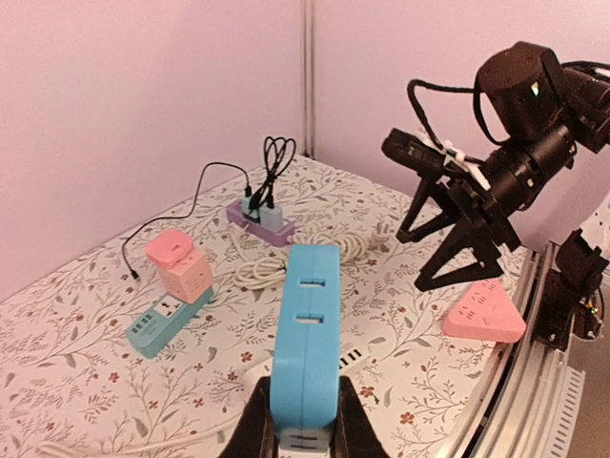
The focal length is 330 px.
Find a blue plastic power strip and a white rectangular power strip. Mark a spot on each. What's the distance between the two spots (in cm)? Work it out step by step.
Blue plastic power strip: pixel (303, 401), depth ≈ 7.1 cm
White rectangular power strip: pixel (355, 353), depth ≈ 39.0 cm
Difference in the image plane ≈ 14.0 cm
Depth difference = 39.0 - 7.1 = 31.9 cm
Straight-line distance = sqrt(difference in the image plane^2 + depth difference^2) = sqrt(14.0^2 + 31.9^2) = 34.8 cm
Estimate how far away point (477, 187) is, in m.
0.244
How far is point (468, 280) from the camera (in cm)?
25.7
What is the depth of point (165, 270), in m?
0.429
